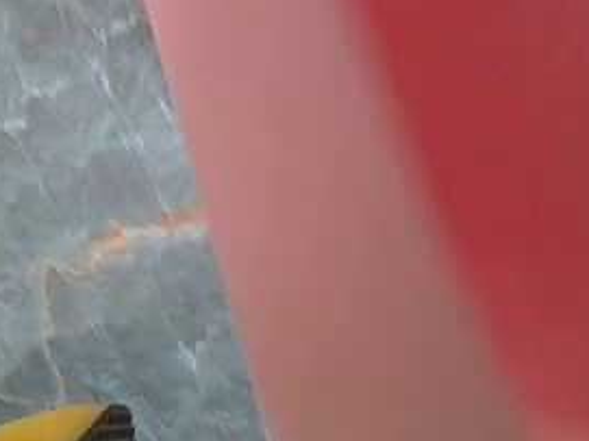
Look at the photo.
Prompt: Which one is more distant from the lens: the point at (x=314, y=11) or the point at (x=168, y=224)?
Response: point at (x=168, y=224)

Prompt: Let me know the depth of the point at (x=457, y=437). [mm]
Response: 117

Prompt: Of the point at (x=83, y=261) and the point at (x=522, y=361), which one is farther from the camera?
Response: point at (x=83, y=261)

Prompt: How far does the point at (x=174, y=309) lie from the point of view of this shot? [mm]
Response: 158

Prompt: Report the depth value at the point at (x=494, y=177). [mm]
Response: 93

